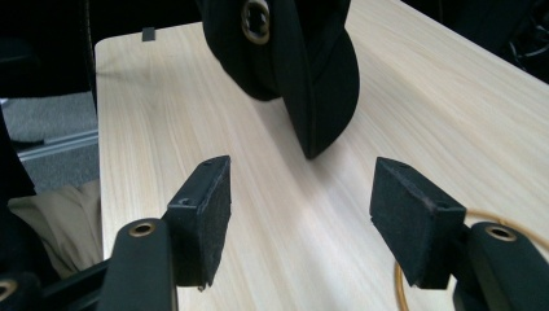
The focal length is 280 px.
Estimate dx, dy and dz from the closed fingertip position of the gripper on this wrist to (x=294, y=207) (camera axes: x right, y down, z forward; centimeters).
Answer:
(1.1, 4.4, 16.0)

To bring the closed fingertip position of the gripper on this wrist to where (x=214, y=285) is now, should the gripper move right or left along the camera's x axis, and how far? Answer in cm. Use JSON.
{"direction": "left", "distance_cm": 5.7}

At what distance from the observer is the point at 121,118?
1.161ft

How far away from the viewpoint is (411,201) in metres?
0.079

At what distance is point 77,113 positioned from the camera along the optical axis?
1.234 m

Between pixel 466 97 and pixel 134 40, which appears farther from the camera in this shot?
pixel 134 40

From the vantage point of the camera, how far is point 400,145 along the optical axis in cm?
32.5

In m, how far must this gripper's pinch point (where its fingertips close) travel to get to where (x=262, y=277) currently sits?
0.152

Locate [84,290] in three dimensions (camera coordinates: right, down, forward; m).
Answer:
(-0.041, 0.030, 0.061)

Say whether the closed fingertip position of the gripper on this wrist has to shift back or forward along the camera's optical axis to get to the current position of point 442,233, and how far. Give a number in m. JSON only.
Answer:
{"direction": "back", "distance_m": 0.042}

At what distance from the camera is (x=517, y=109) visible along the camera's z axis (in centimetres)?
36.7

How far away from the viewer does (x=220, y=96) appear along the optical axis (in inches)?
15.00

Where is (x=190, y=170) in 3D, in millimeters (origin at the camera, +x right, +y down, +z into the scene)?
(-88, 16, 300)

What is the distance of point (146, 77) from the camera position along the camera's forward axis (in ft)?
1.349

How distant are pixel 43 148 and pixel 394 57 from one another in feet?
4.156

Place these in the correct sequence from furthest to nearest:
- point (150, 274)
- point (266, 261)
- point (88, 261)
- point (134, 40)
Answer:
point (134, 40)
point (88, 261)
point (266, 261)
point (150, 274)

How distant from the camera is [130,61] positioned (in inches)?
17.27

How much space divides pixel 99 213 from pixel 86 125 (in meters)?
1.023

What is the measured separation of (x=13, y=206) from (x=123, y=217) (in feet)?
0.774

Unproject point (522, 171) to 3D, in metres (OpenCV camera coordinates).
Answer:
(0.269, 0.018, 0.303)

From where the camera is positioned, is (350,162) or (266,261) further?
(350,162)

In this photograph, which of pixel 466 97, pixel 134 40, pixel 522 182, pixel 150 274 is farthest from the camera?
pixel 134 40

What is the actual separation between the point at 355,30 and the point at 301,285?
446mm

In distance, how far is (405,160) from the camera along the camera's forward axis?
312 mm

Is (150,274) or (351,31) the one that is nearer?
(150,274)

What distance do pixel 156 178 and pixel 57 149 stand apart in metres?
1.090

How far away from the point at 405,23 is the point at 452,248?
0.559m
